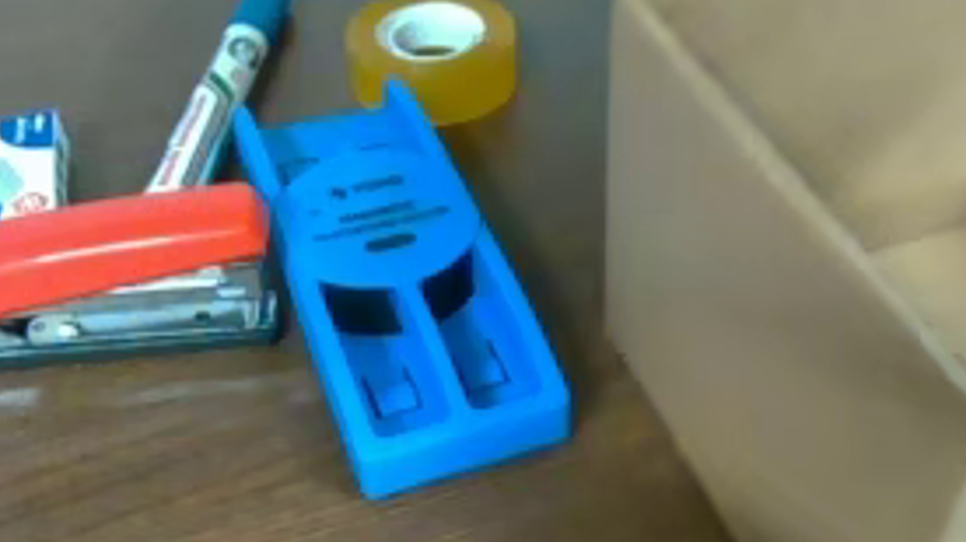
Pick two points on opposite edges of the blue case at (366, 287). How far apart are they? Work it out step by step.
True size ≈ 5.3 cm
Edges: (296, 313), (493, 241)
Size in pixels = √((493 − 296)² + (313 − 241)²) = 210 px
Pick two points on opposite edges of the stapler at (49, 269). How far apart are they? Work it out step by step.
True size ≈ 3.8 cm
Edges: (43, 215), (59, 361)
Size in pixels = √((59 − 43)² + (361 − 215)²) = 147 px
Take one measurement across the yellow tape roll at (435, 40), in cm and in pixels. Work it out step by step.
True size ≈ 5.2 cm
Edges: (351, 57), (516, 57)
Size in pixels = 516 − 351 = 165 px
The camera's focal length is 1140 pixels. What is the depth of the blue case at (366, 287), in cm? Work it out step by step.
Distance = focal length × true size ÷ size in pixels = 1140 × 5.3 ÷ 210 = 28.8 cm
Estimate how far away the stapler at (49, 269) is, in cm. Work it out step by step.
Distance = focal length × true size ÷ size in pixels = 1140 × 3.8 ÷ 147 = 29.5 cm
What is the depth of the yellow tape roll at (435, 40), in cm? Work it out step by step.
Distance = focal length × true size ÷ size in pixels = 1140 × 5.2 ÷ 165 = 35.9 cm
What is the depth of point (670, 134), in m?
0.235
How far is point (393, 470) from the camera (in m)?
0.264
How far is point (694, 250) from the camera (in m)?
0.242
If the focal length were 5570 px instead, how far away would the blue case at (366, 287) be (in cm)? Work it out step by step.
Distance = focal length × true size ÷ size in pixels = 5570 × 5.3 ÷ 210 = 140.6 cm
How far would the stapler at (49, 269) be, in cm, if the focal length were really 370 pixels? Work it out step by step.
Distance = focal length × true size ÷ size in pixels = 370 × 3.8 ÷ 147 = 9.6 cm
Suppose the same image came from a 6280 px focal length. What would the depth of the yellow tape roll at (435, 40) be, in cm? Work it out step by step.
Distance = focal length × true size ÷ size in pixels = 6280 × 5.2 ÷ 165 = 197.9 cm
